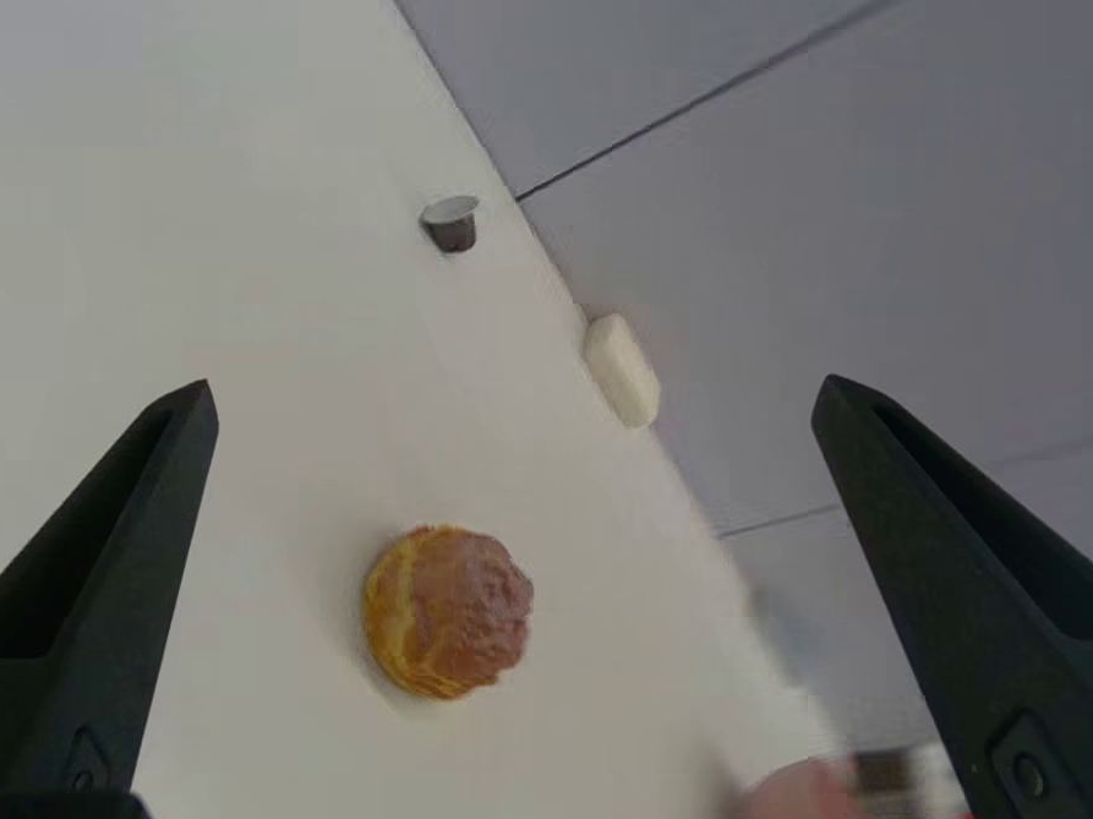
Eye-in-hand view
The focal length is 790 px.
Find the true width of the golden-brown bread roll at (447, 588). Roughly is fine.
approx. 7cm
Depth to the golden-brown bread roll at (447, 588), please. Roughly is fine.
approx. 33cm
